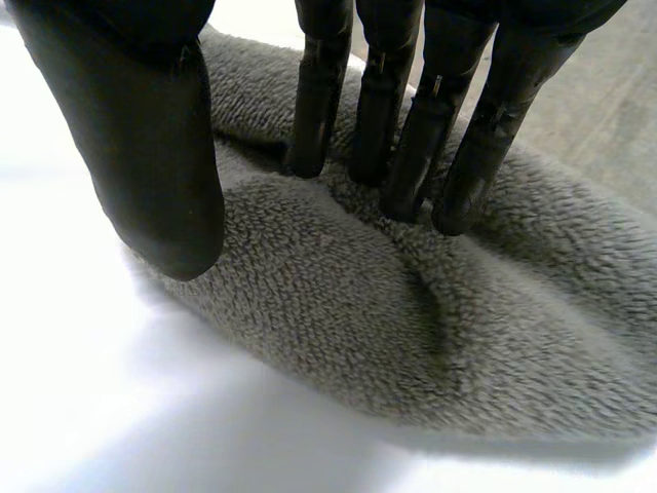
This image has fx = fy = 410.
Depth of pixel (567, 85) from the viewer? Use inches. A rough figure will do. Pixel (567, 85) sits about 24 in away.
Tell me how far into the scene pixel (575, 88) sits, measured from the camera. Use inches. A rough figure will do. Around 24 in.
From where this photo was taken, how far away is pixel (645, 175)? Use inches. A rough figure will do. Around 22 in.
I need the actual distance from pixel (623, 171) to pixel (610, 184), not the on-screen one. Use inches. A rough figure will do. Approximately 1 in.
